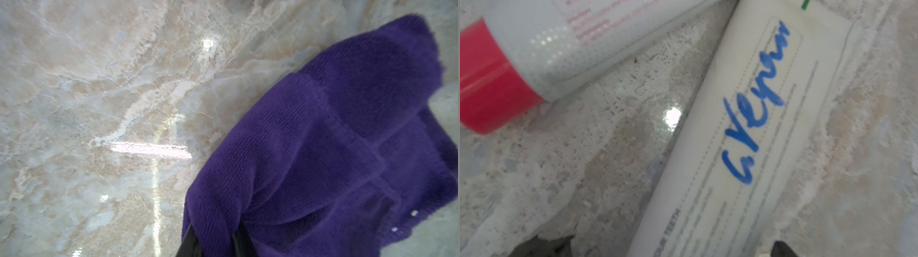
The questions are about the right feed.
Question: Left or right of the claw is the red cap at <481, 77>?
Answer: Left, no doubt.

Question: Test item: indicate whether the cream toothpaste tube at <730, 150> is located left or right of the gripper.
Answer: I'm going with right.

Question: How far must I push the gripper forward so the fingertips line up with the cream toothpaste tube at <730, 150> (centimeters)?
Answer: Something like 1.5 centimeters.

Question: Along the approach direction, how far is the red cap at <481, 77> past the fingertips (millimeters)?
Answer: Approx. 9 millimeters.

